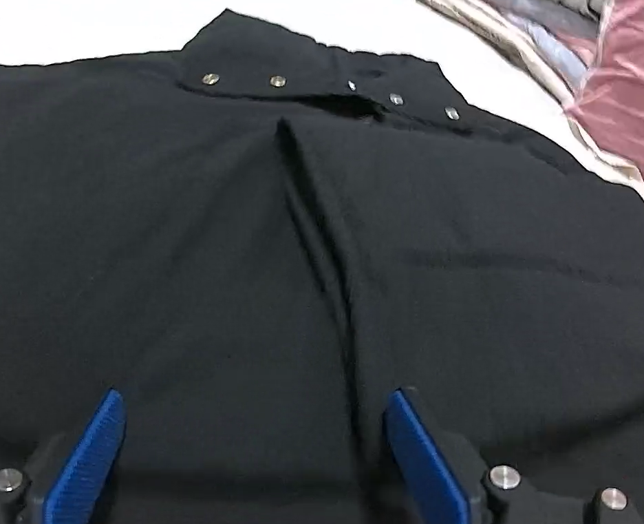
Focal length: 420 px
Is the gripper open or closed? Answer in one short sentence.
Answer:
The gripper is open.
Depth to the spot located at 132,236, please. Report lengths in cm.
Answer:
13.6cm
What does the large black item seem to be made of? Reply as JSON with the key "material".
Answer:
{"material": "fabric"}
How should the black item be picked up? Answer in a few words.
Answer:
Pinch a fold and lift gently.
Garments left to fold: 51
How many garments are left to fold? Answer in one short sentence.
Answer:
There are 51 garments left to fold.
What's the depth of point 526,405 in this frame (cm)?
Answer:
12.8cm
